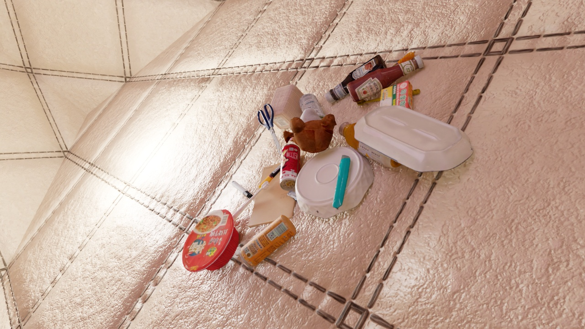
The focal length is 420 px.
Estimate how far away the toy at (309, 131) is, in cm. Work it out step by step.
Opposite edges: (284, 131), (329, 144)
True size across the line of sight ~ 12.6 cm
Size in the image = sqrt((329 - 284)**2 + (144 - 131)**2) = 47 px
Distance from the camera = focal length * true size / size in the image = 420 * 12.6 / 47 = 112.6 cm
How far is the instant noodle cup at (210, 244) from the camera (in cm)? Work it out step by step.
Opposite edges: (231, 213), (188, 271)
True size across the line of sight ~ 19.8 cm
Size in the image = sqrt((231 - 188)**2 + (271 - 213)**2) = 72 px
Distance from the camera = focal length * true size / size in the image = 420 * 19.8 / 72 = 115.5 cm
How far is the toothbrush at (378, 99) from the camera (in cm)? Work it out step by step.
Opposite edges: (358, 104), (420, 91)
True size across the line of sight ~ 16.9 cm
Size in the image = sqrt((420 - 358)**2 + (104 - 91)**2) = 63 px
Distance from the camera = focal length * true size / size in the image = 420 * 16.9 / 63 = 112.7 cm
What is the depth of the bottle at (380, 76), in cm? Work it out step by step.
Opposite edges: (349, 95), (422, 61)
True size across the line of sight ~ 21.6 cm
Size in the image = sqrt((422 - 349)**2 + (95 - 61)**2) = 81 px
Distance from the camera = focal length * true size / size in the image = 420 * 21.6 / 81 = 112.0 cm
